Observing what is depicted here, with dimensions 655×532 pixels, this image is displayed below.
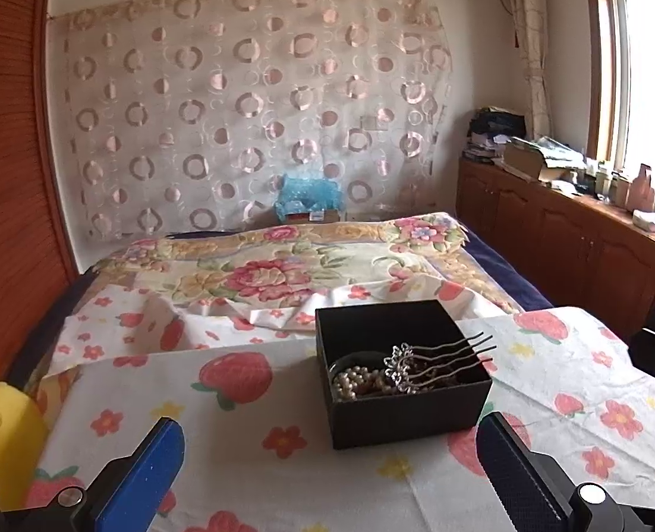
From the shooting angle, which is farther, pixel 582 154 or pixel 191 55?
pixel 191 55

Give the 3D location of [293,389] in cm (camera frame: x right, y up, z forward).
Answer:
(-3.3, -11.6, 33.2)

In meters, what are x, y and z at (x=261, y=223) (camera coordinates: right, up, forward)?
(-0.397, 0.262, 2.178)

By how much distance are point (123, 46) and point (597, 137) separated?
2.62 meters

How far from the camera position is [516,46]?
1904 mm

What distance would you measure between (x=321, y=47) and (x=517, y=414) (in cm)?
207.9

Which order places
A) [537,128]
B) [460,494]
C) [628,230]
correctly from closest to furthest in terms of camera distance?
[460,494] → [628,230] → [537,128]

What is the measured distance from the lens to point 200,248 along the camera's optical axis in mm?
1355

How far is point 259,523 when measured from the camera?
20.5cm

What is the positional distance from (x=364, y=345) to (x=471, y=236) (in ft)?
3.98

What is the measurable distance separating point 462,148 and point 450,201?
1.206ft

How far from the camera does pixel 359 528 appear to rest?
20.2cm

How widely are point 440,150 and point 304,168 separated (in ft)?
2.83

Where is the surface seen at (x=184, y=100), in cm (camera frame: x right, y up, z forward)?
(-78.3, 94.2, 178.5)

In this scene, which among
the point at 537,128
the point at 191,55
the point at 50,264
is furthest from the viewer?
the point at 537,128

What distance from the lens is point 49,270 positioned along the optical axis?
0.95 meters

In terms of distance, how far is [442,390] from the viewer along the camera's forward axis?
250 mm

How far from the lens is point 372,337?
0.36m

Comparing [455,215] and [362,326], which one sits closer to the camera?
[362,326]

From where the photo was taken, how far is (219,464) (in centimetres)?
25.1

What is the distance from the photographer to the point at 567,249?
1411 mm

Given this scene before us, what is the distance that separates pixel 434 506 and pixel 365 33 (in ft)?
7.29

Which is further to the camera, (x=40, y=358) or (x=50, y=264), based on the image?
(x=50, y=264)
